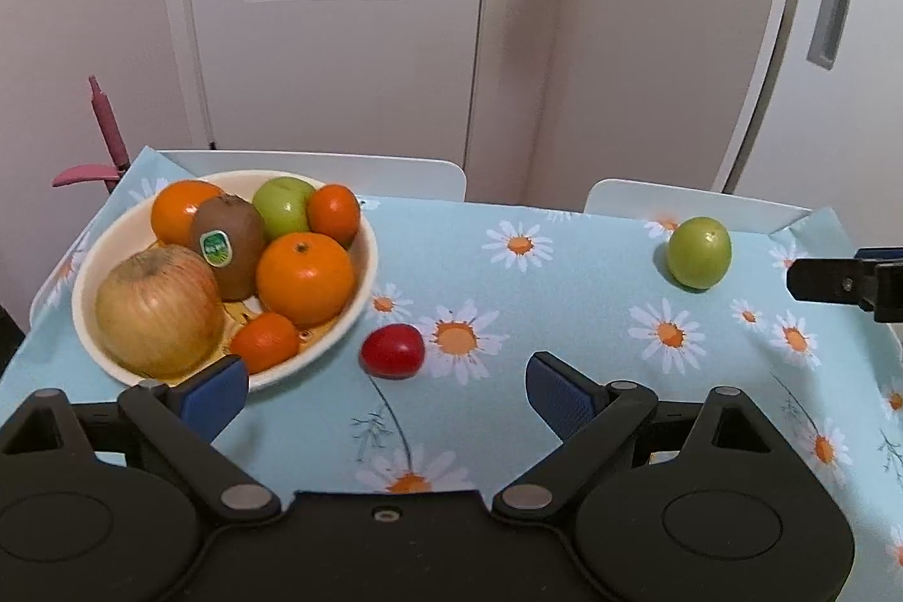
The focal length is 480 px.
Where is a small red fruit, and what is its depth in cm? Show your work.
Location: (394, 350)
Edge pixels: (360, 351), (424, 351)
Size in pixels = 424 - 360 = 64 px
Real size ≈ 3.5 cm
Distance from the camera = focal length · real size / size in pixels = 480 · 3.5 / 64 = 26.2 cm
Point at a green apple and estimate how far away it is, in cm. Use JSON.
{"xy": [699, 251], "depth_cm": 29.3}
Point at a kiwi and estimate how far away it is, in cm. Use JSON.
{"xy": [228, 228], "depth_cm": 26.7}
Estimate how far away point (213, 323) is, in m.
0.241
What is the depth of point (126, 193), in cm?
32.8
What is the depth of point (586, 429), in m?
0.079
